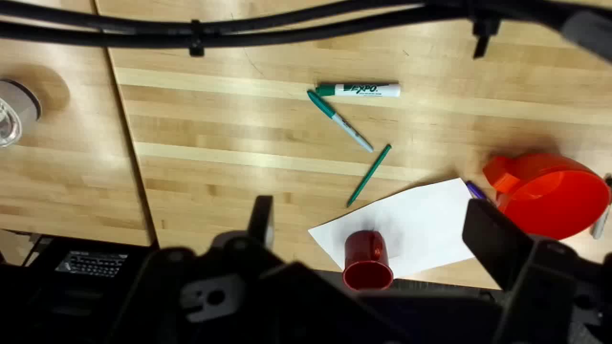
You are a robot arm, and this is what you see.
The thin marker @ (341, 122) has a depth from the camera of 53.8 centimeters.
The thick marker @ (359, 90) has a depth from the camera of 50.1 centimeters.
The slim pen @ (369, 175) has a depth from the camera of 59.5 centimeters.
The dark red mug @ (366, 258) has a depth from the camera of 60.7 centimeters.
